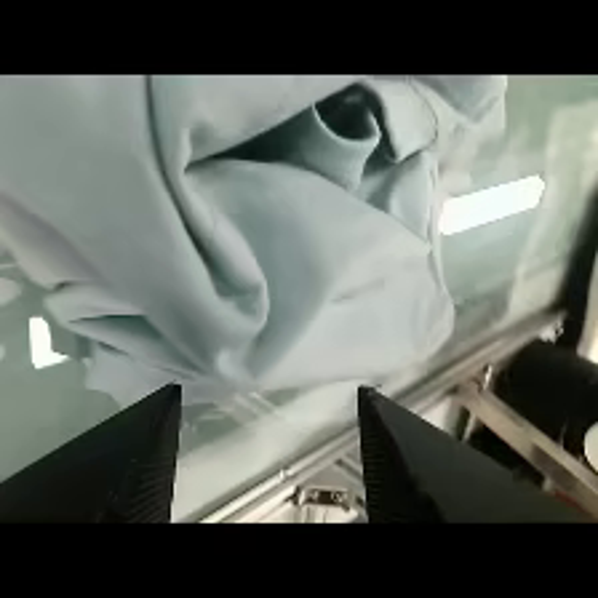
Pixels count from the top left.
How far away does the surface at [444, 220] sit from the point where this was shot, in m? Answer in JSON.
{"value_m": 0.423}

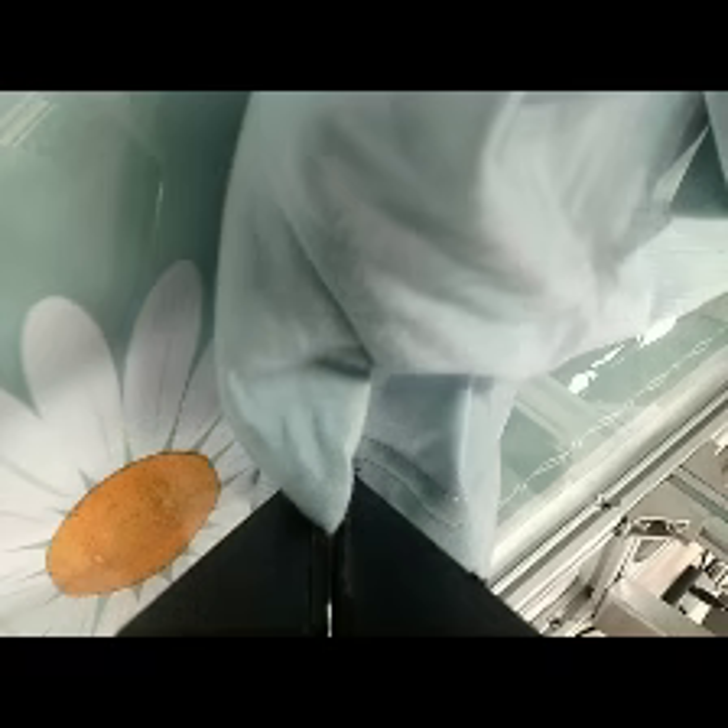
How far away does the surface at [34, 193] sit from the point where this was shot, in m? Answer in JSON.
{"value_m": 0.111}

